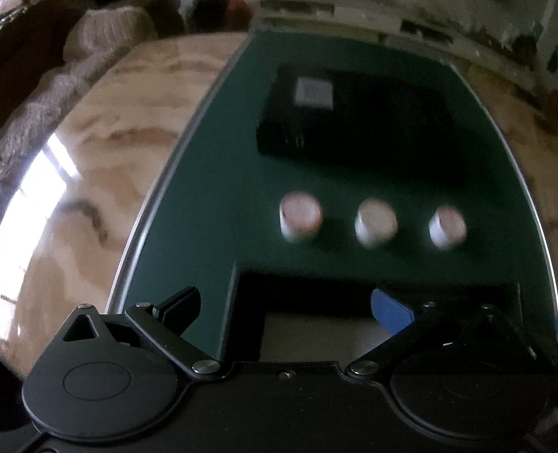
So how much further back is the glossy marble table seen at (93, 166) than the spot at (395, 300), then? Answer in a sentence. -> The range offset of the glossy marble table seen at (93, 166) beyond the spot at (395, 300) is 22.8 centimetres.
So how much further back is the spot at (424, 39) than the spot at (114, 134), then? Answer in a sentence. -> The range offset of the spot at (424, 39) beyond the spot at (114, 134) is 94.5 centimetres.
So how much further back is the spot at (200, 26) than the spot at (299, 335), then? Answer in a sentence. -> The range offset of the spot at (200, 26) beyond the spot at (299, 335) is 119.9 centimetres.
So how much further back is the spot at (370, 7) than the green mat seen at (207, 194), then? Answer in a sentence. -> The range offset of the spot at (370, 7) beyond the green mat seen at (207, 194) is 96.7 centimetres.
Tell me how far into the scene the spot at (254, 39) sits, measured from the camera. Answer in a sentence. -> The depth of the spot at (254, 39) is 51.9 centimetres.
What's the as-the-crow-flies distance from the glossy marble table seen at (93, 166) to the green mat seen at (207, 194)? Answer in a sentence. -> The Euclidean distance from the glossy marble table seen at (93, 166) to the green mat seen at (207, 194) measures 21.8 centimetres.
